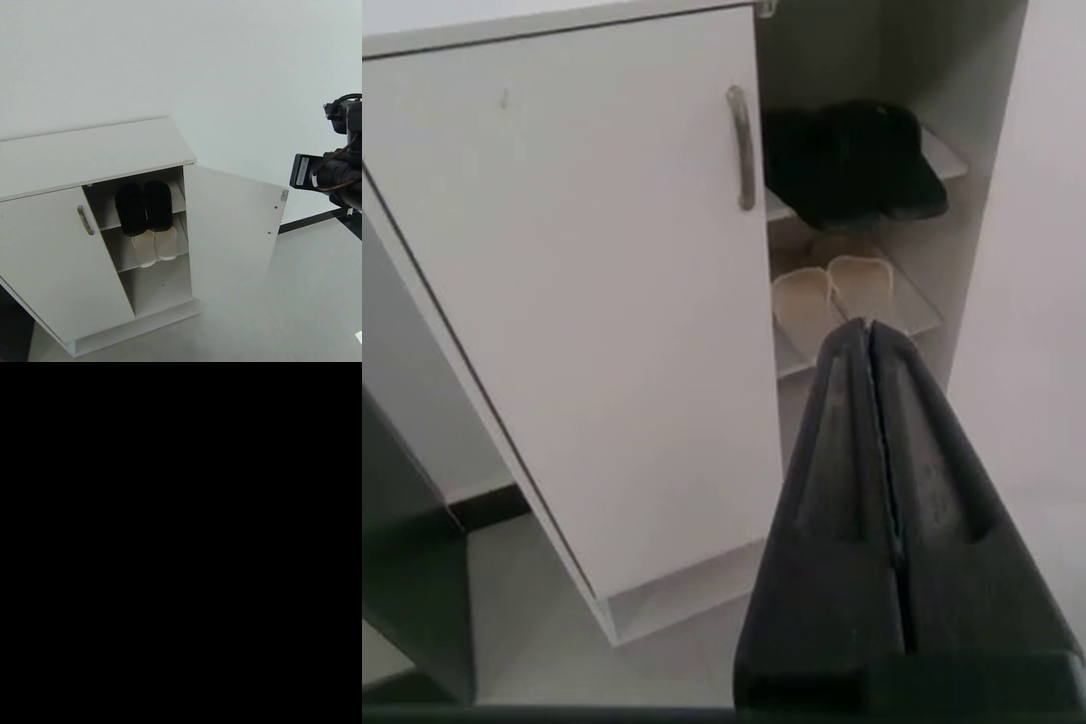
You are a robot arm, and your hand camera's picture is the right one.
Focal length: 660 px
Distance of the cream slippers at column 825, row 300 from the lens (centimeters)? around 79.8 cm
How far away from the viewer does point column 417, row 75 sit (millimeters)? around 395 mm
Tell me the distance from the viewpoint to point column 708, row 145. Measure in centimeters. around 47.1 cm
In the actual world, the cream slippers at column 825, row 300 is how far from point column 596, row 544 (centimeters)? around 38.7 cm
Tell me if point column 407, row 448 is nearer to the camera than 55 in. yes
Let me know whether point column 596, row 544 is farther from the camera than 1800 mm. no
